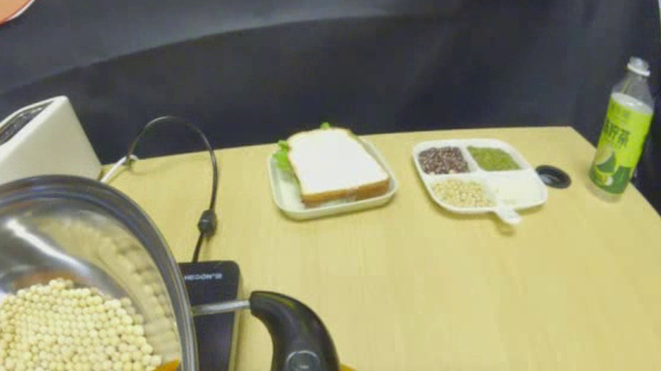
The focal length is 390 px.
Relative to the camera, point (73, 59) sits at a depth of 57 centimeters.
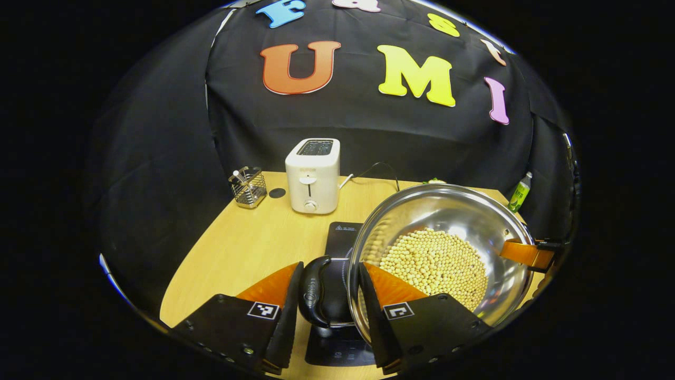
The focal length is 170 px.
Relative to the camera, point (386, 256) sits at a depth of 19 centimeters.
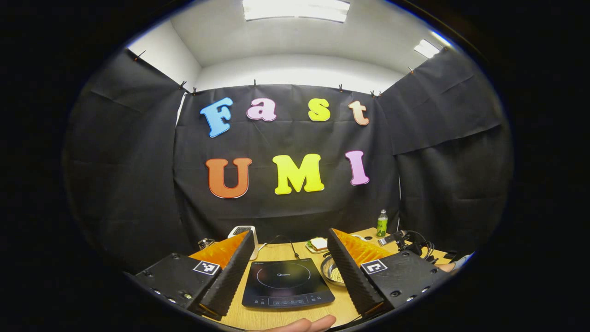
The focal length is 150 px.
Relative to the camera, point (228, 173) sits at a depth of 90 centimeters.
